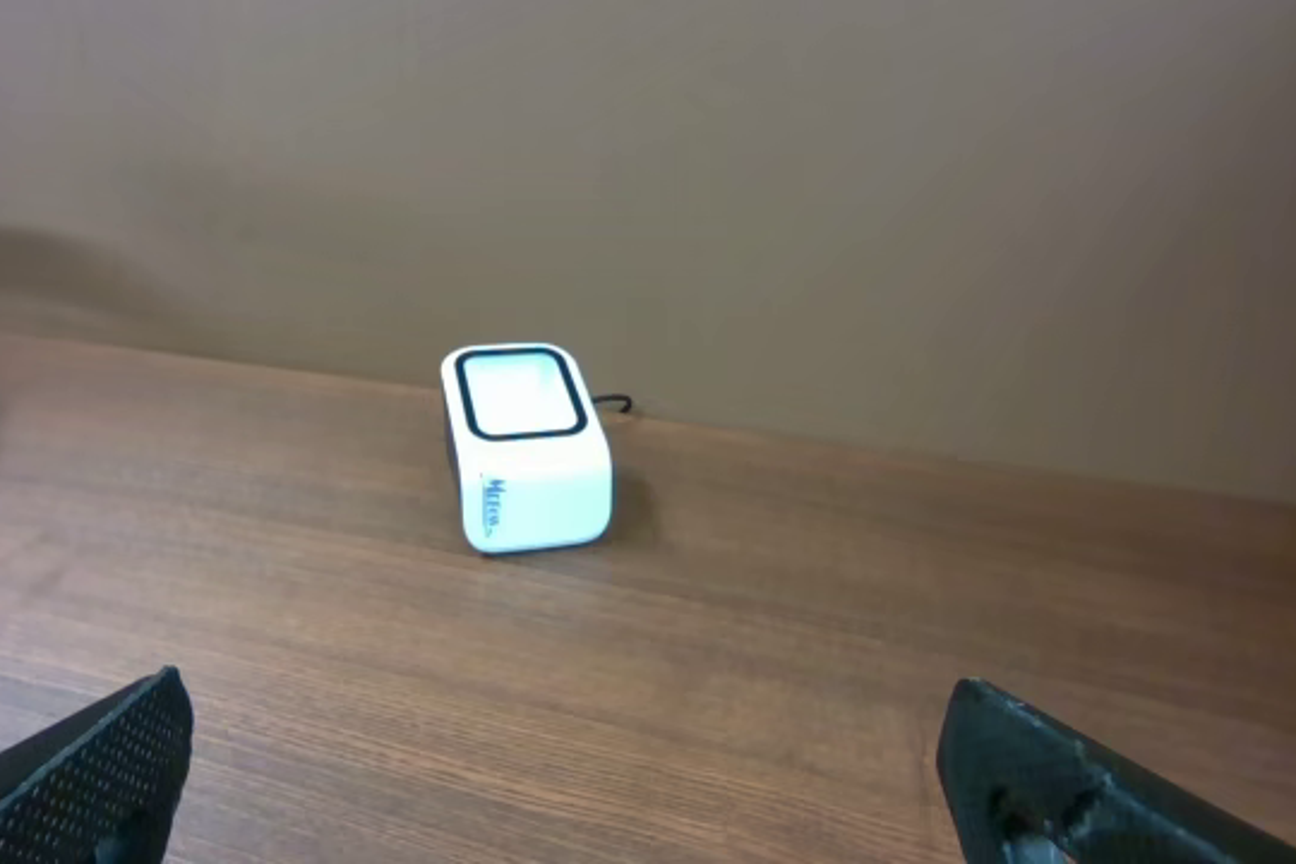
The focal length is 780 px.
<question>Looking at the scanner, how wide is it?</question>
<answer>92 mm</answer>
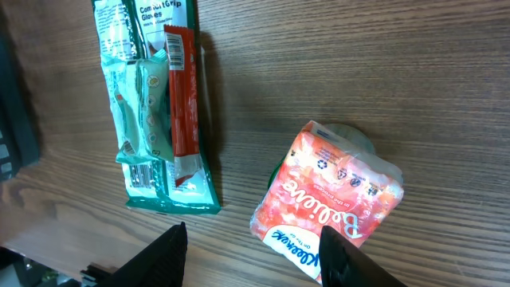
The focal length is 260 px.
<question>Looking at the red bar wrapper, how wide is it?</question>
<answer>25 mm</answer>
